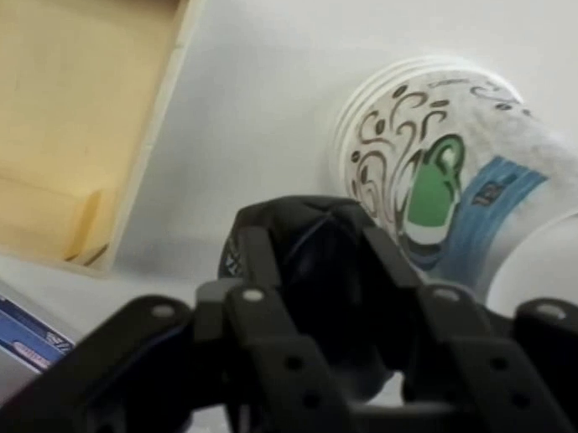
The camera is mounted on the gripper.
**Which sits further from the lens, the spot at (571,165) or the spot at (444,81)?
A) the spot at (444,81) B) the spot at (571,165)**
A

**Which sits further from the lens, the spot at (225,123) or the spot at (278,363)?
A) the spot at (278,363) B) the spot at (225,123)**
B

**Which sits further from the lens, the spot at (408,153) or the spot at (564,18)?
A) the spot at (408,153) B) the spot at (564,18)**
B

